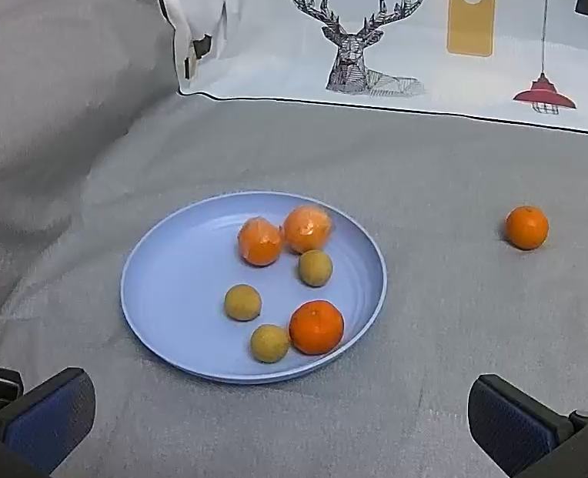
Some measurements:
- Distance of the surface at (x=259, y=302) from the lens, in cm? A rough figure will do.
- 42 cm
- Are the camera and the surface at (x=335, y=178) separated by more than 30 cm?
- yes
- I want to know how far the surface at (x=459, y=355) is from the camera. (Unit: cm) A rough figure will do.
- 39 cm
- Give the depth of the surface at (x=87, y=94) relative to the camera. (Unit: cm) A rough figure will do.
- 50 cm
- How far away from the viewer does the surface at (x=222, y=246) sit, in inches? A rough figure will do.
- 19 in
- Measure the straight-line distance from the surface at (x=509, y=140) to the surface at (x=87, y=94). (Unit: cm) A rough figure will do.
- 44 cm
